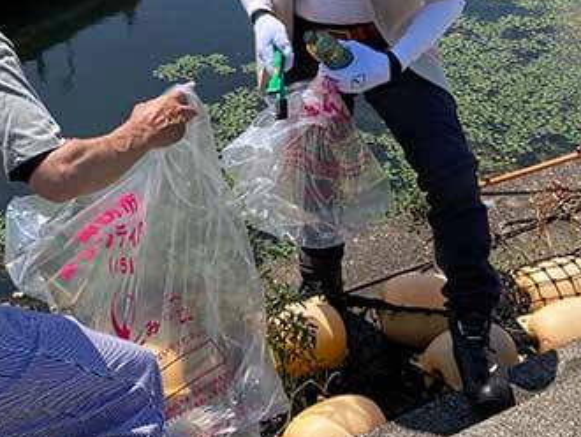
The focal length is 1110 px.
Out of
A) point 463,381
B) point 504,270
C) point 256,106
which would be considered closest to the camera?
point 463,381

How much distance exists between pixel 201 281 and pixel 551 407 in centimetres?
89

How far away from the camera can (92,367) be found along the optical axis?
7.19 feet

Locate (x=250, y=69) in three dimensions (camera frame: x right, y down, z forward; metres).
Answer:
(-0.26, -0.99, 7.29)

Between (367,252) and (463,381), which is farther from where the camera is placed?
(367,252)

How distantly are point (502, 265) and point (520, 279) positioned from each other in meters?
0.37

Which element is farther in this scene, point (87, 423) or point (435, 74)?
point (435, 74)

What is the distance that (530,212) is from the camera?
193 inches

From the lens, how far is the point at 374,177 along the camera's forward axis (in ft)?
11.4

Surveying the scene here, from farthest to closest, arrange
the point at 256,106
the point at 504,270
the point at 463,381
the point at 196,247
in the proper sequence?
the point at 256,106
the point at 504,270
the point at 463,381
the point at 196,247

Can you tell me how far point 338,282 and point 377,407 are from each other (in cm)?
55

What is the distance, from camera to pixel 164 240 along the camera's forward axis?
2.64 meters

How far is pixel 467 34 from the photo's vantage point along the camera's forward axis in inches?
296

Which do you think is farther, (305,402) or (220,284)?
(305,402)

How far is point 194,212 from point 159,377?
1.50ft

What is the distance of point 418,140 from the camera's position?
3.08 m

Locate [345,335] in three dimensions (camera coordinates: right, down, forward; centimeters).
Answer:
(18, 38, 369)

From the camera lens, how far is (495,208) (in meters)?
4.94

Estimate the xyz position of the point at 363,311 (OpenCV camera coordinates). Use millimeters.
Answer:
(254, 318, 3889)

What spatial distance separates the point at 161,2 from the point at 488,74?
10.3ft

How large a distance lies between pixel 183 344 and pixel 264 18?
3.25ft

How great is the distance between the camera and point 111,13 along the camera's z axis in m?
8.65

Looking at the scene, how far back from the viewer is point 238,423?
9.38ft
